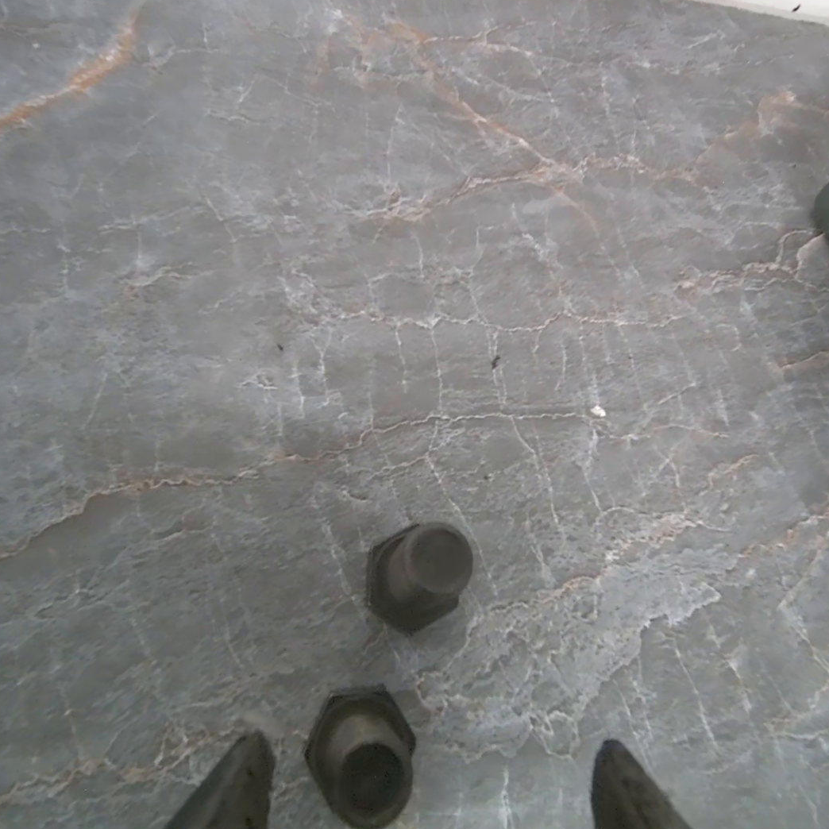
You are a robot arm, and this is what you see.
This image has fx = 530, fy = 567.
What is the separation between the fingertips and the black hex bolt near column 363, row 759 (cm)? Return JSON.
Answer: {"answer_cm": 1.2}
